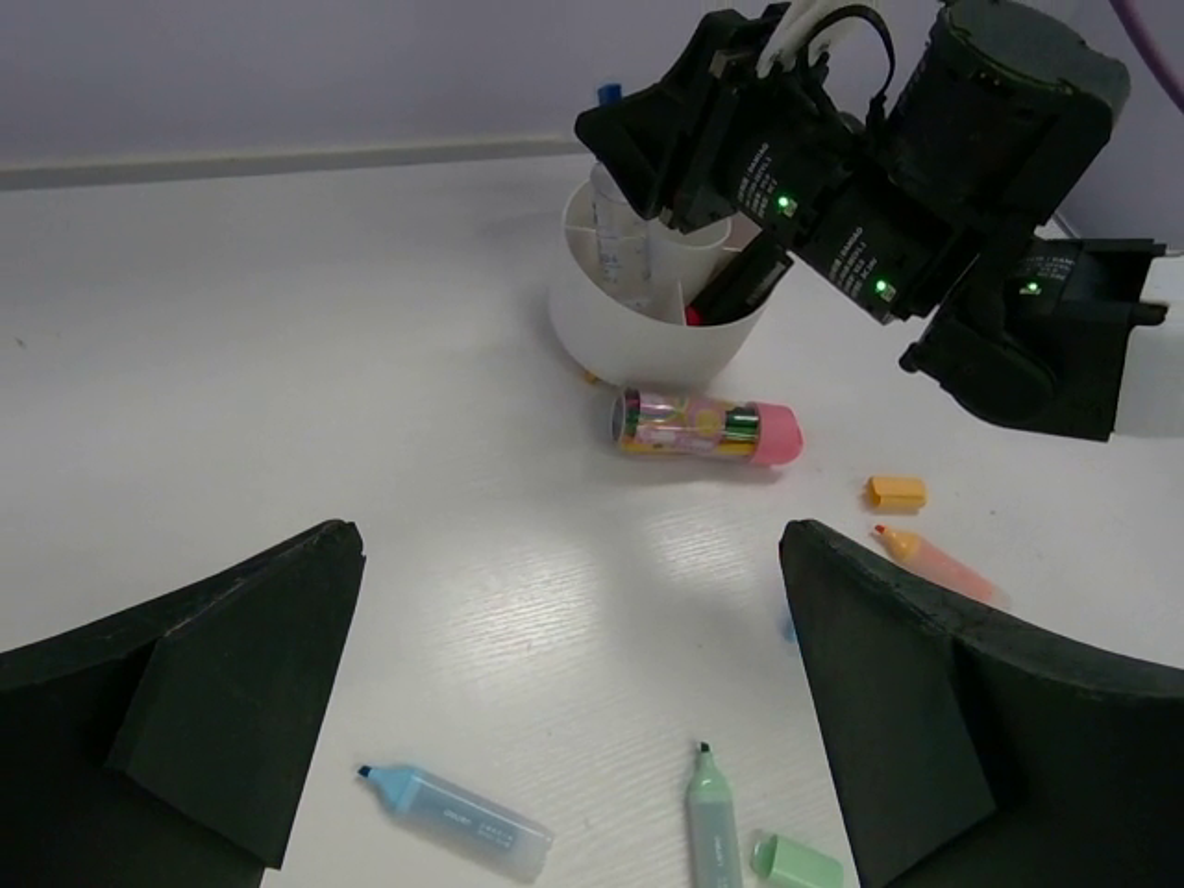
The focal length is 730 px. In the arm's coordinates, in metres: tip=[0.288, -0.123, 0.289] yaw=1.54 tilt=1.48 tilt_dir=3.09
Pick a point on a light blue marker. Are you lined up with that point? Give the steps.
Light blue marker: at (463, 822)
Spot straight below the gripper: (478, 771)
Offset right in the image ≈ -0.005 m
Offset up in the image ≈ -0.024 m
Image right, in the arm's axes = (cos(yaw), sin(yaw)) = (cos(1.54), sin(1.54)) = (0.031, 1.000)
Image up, in the arm's axes = (-sin(yaw), cos(yaw)) = (-1.000, 0.031)
Move = offset right × image right + offset up × image up = -0.005 × (0.031, 1.000) + (-0.024) × (-1.000, 0.031) = (0.024, -0.006) m
Goal = tip + move = (0.288, -0.123) + (0.024, -0.006) = (0.312, -0.129) m
Length of the move = √(0.024² + (-0.006)²) = 0.025 m
Lined up (within 0.02 m)? 0.025 ≥ 0.02, so no
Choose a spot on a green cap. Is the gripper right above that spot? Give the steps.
Green cap: at (800, 861)
Spot straight below the gripper: (478, 771)
Offset right in the image ≈ 0.169 m
Offset up in the image ≈ -0.040 m
Image right, in the arm's axes = (cos(yaw), sin(yaw)) = (cos(1.54), sin(1.54)) = (0.031, 1.000)
Image up, in the arm's axes = (-sin(yaw), cos(yaw)) = (-1.000, 0.031)
Move = offset right × image right + offset up × image up = 0.169 × (0.031, 1.000) + (-0.040) × (-1.000, 0.031) = (0.045, 0.168) m
Goal = tip + move = (0.288, -0.123) + (0.045, 0.168) = (0.333, 0.045) m
Length of the move = √(0.045² + 0.168²) = 0.174 m
Lined up (within 0.02 m)? 0.174 ≥ 0.02, so no
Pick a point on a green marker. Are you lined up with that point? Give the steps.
Green marker: at (709, 794)
Spot straight below the gripper: (478, 771)
Offset right in the image ≈ 0.123 m
Offset up in the image ≈ -0.008 m
Image right, in the arm's axes = (cos(yaw), sin(yaw)) = (cos(1.54), sin(1.54)) = (0.031, 1.000)
Image up, in the arm's axes = (-sin(yaw), cos(yaw)) = (-1.000, 0.031)
Move = offset right × image right + offset up × image up = 0.123 × (0.031, 1.000) + (-0.008) × (-1.000, 0.031) = (0.012, 0.123) m
Goal = tip + move = (0.288, -0.123) + (0.012, 0.123) = (0.300, 0.000) m
Length of the move = √(0.012² + 0.123²) = 0.124 m
Lined up (within 0.02 m)? 0.124 ≥ 0.02, so no
